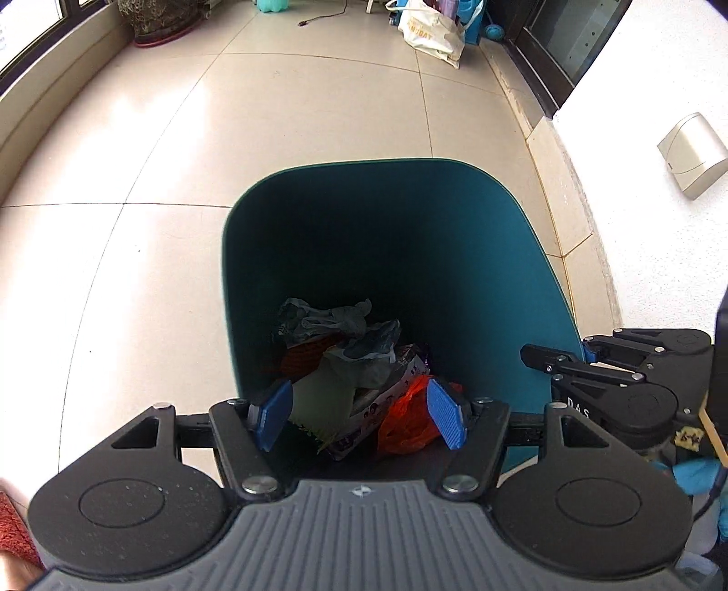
Seen from the camera, of the tiled floor @ [136, 282] and the teal bin @ [391, 237] the further one is the tiled floor.
Along the camera's viewing axis, the trash @ [345, 363] is 39.0 centimeters out.
The camera is separated from the spot at pixel [371, 253] by 35.9 centimeters.
